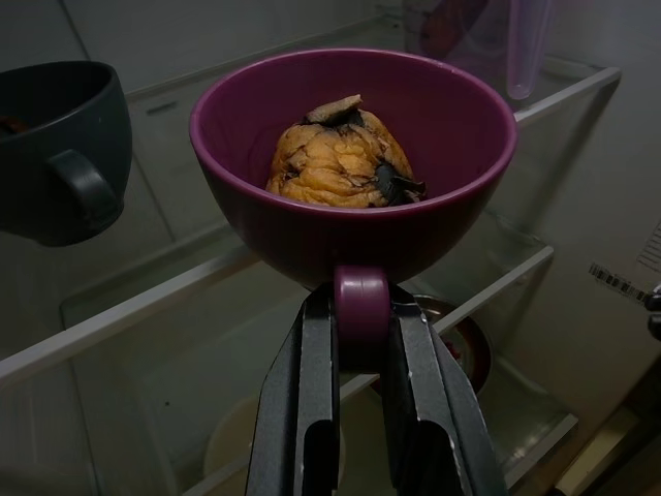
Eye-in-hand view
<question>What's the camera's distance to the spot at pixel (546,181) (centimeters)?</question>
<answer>38.5</answer>
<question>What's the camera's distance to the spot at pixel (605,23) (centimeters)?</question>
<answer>29.6</answer>
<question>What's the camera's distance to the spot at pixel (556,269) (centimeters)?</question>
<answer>41.8</answer>
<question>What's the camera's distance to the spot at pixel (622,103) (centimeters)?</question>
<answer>31.0</answer>
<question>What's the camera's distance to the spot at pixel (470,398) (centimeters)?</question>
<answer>7.2</answer>
